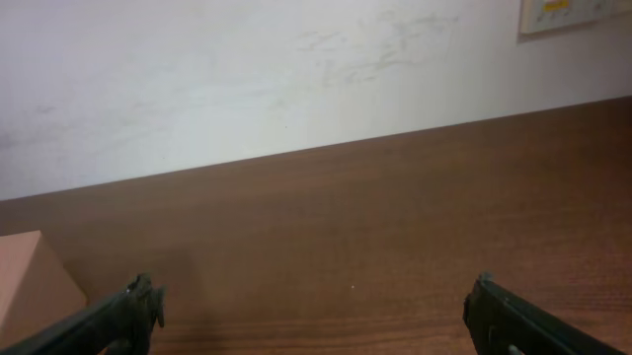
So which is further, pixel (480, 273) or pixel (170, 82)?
Pixel (170, 82).
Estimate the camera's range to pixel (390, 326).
27.1cm.
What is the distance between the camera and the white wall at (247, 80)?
57.6cm.
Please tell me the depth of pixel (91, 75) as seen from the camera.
57.6cm.
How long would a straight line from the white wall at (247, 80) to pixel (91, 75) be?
28.5cm.
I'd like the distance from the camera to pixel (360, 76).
56.9cm.
